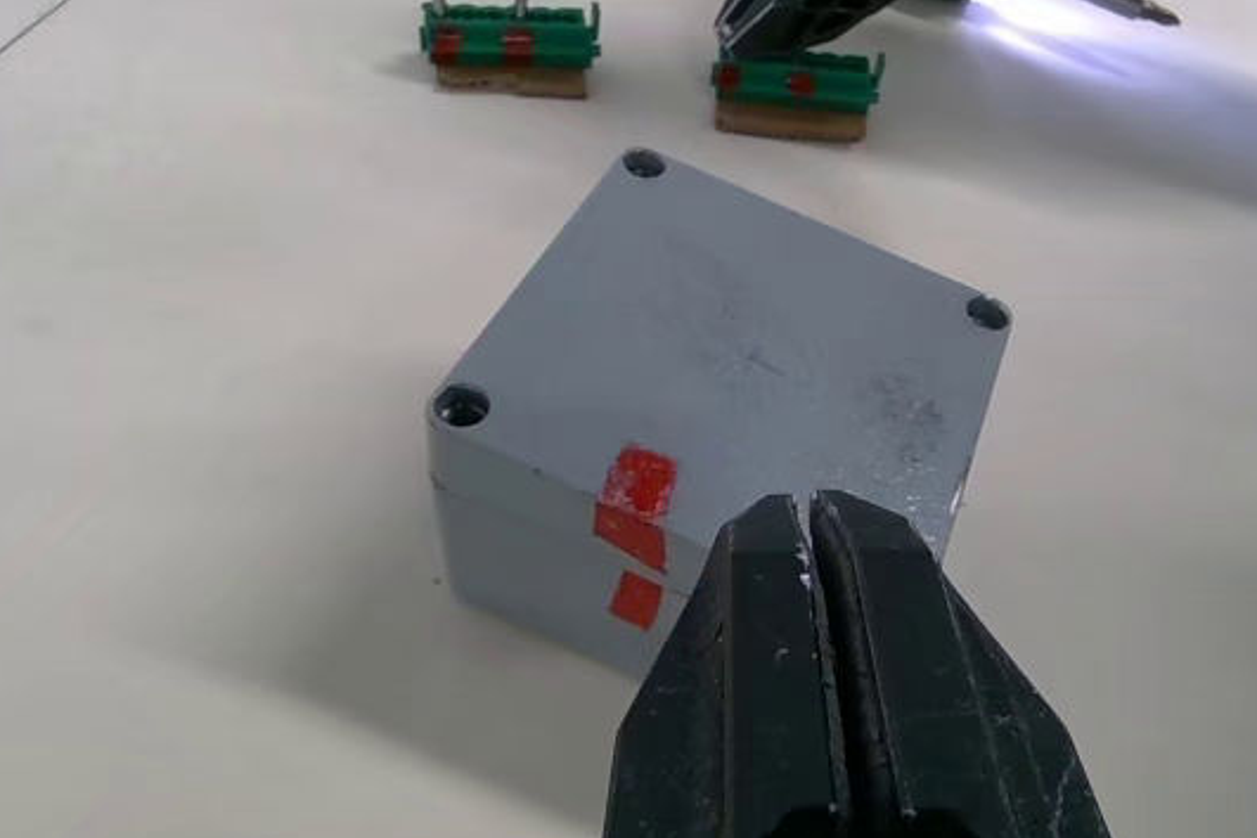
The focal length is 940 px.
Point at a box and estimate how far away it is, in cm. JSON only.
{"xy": [526, 557], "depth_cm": 14.9}
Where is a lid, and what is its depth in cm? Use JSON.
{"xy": [737, 356], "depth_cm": 15.1}
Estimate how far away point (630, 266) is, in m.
0.158
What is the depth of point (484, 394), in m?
0.138
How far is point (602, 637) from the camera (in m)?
0.157
